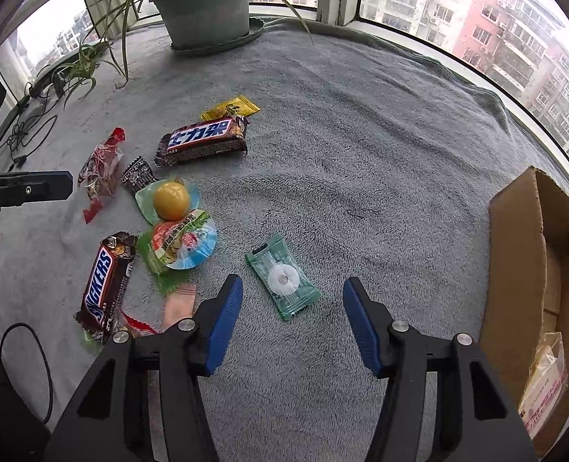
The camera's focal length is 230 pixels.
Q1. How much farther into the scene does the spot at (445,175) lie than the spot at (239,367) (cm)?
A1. Something like 4.3cm.

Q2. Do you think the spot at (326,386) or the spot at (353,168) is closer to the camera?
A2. It looks like the spot at (326,386) is nearer.

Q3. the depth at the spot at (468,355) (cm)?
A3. 5.1cm, roughly.

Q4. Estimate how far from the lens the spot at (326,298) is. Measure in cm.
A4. Looks like 13.0cm.

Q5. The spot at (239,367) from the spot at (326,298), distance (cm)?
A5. That's roughly 6.7cm.

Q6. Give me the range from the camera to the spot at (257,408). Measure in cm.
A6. It's 10.6cm away.

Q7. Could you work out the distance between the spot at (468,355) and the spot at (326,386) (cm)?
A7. Somewhere around 8.5cm.

